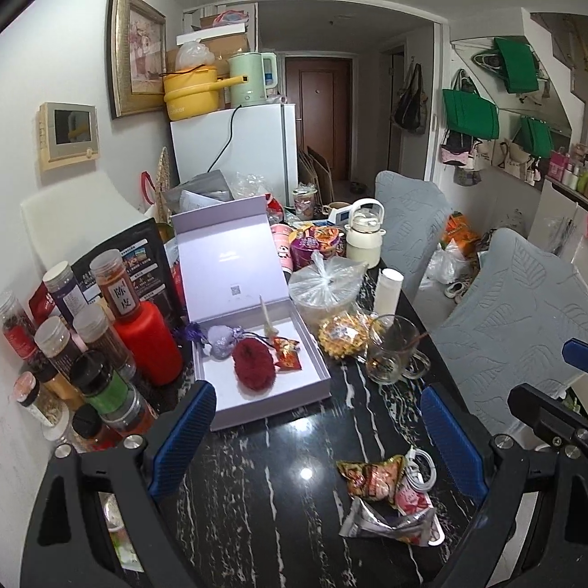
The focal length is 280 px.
Operator: What's the depth of the small packet at pixel x=373, y=482 in this frame in centimetres? A rough figure will do. Format: JSON
Robot: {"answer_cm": 32}
Operator: Is the red pompom's width under 13 centimetres? Format: JSON
Robot: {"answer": true}
Operator: How far away from the viewer does the red pompom sit in centimetres? A rough figure will do. Format: JSON
Robot: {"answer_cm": 47}
Operator: depth from camera for the lilac box
I need it in centimetres. A rough figure will do. Format: JSON
Robot: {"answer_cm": 59}
